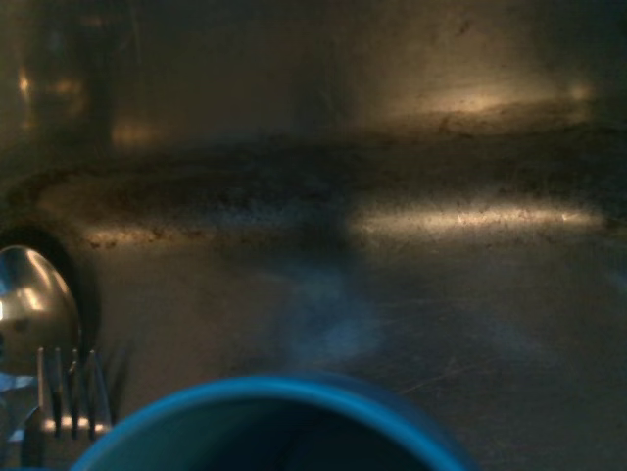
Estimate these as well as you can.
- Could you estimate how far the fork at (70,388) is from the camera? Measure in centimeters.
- Close to 24.0 centimeters.
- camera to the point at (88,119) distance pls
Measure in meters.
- Its depth is about 0.258 meters.
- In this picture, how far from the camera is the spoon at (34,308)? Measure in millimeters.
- I'd say 243 millimeters.
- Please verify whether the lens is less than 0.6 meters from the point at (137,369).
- yes
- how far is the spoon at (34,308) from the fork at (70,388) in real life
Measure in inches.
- Estimated: 1.4 inches.
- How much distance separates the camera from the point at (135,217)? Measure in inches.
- It's roughly 9.8 inches from the lens.
